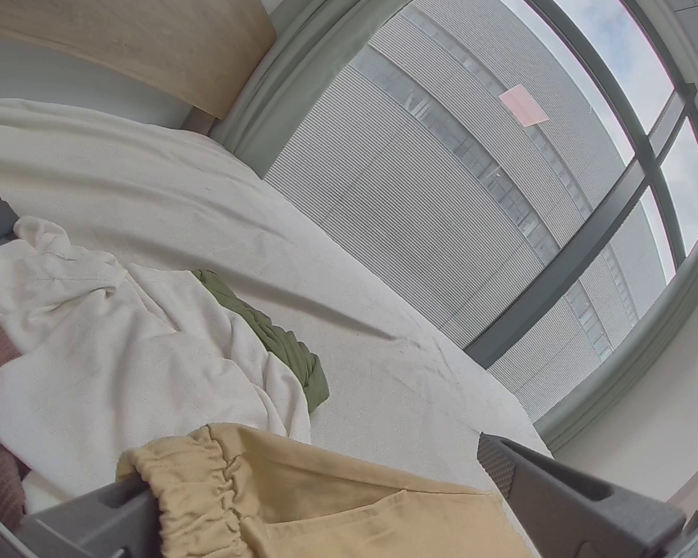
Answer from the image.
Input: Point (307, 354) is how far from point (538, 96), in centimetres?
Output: 153.1 cm
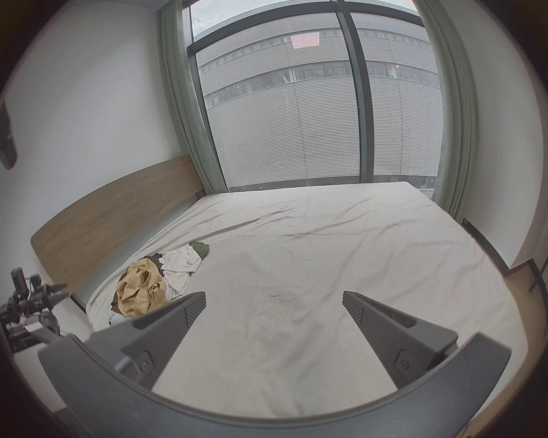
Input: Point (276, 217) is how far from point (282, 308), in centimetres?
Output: 52.8 cm
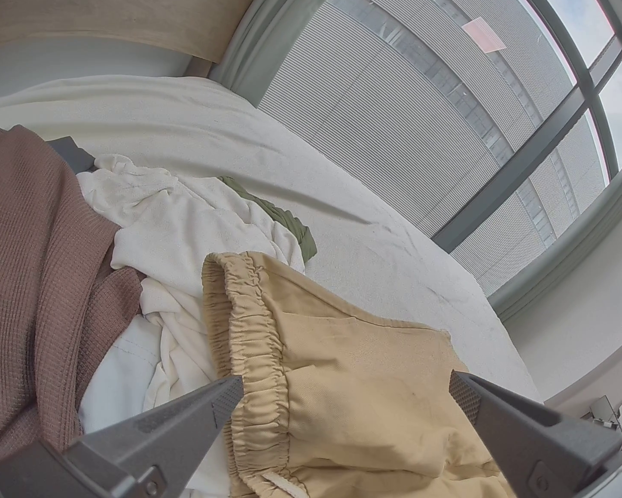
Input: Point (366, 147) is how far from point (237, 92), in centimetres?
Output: 68.5 cm
